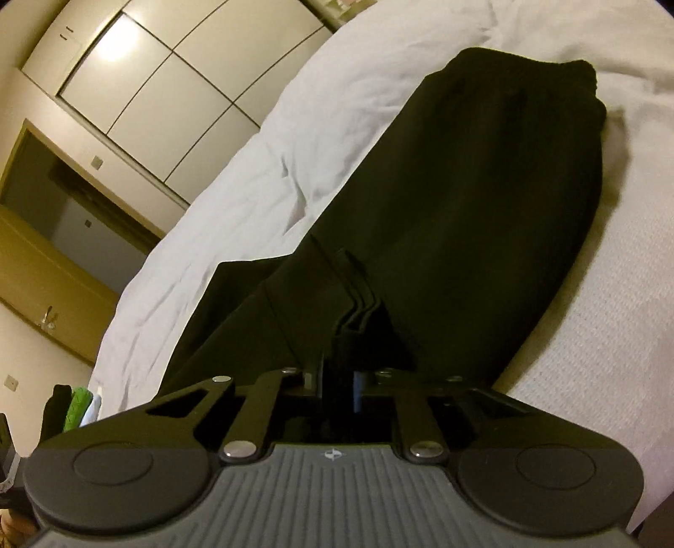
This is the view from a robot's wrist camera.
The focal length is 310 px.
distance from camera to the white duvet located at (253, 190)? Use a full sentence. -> The photo places the white duvet located at (253, 190) at a depth of 56.4 centimeters.
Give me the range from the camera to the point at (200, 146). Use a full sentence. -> The photo places the point at (200, 146) at a depth of 200.2 centimeters.
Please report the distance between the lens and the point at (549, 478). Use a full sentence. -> From the lens, the point at (549, 478) is about 4.1 centimeters away.
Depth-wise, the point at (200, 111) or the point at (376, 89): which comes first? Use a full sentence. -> In the depth comparison of the point at (200, 111) and the point at (376, 89), the closer one is the point at (376, 89).
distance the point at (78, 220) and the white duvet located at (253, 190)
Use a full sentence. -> The point at (78, 220) and the white duvet located at (253, 190) are 351.3 centimeters apart.
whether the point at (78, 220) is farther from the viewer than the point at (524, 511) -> yes
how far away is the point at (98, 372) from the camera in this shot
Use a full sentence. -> Seen from the camera, the point at (98, 372) lies at a depth of 77.8 centimeters.
